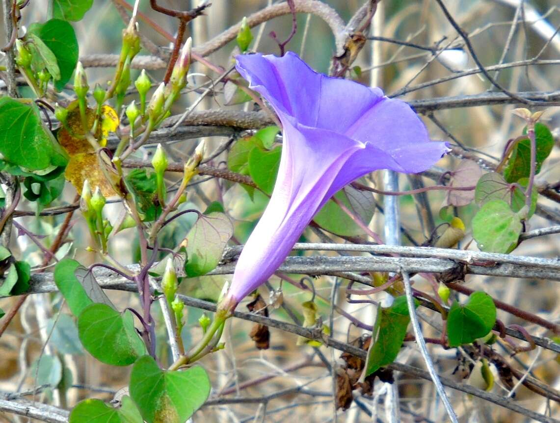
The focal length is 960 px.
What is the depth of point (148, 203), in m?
0.294
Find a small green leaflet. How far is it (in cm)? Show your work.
Pixel: (388, 335)
Endpoints: (368, 375), (404, 296)
Span in the image = sqrt((404 - 368)^2 + (375 - 296)^2) = 87 px
Physical span ≈ 2.8 cm
Distance from the camera = focal length * physical span / span in the image = 960 * 2.8 / 87 = 30.9 cm
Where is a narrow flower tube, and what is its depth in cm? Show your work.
Pixel: (321, 152)
Endpoints: (222, 307), (363, 87)
Span in the image = sqrt((363 - 222)^2 + (307 - 87)^2) = 261 px
Physical span ≈ 7.0 cm
Distance from the camera = focal length * physical span / span in the image = 960 * 7.0 / 261 = 25.7 cm
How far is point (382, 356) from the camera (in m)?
0.307
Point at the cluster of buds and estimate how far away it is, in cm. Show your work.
Pixel: (168, 90)
Endpoints: (147, 124), (191, 40)
Span in the image = sqrt((191 - 147)^2 + (124 - 40)^2) = 95 px
Physical span ≈ 2.6 cm
Distance from the camera = focal length * physical span / span in the image = 960 * 2.6 / 95 = 26.3 cm
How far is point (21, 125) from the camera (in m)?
0.284
